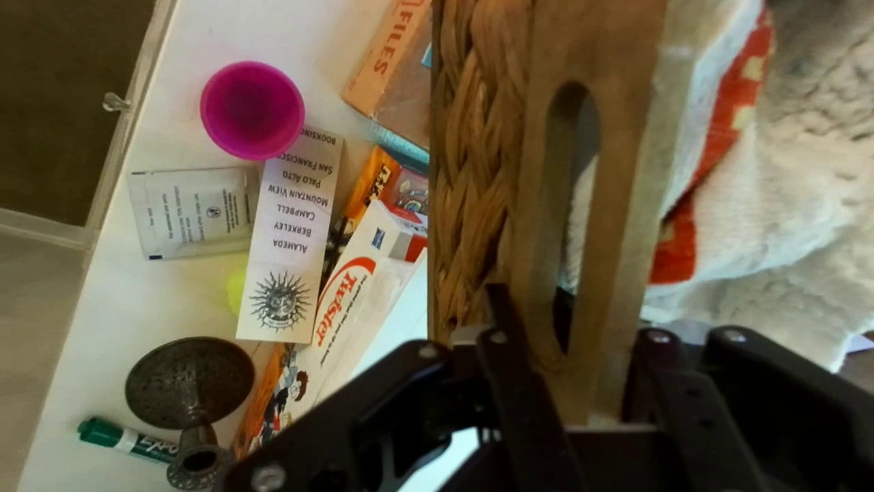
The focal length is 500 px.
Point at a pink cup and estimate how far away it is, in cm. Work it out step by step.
Pixel: (253, 110)
Opposite edges: (225, 150), (278, 70)
Span in pixels = √((278 - 225)² + (150 - 70)²) = 96 px
Physical span ≈ 5.9 cm
Depth = focal length × physical span / span in pixels = 500 × 5.9 / 96 = 30.7 cm
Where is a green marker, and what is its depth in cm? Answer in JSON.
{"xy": [101, 432], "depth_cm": 38.1}
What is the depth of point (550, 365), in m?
0.13
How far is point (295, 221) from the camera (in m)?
0.35
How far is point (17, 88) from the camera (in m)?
1.11
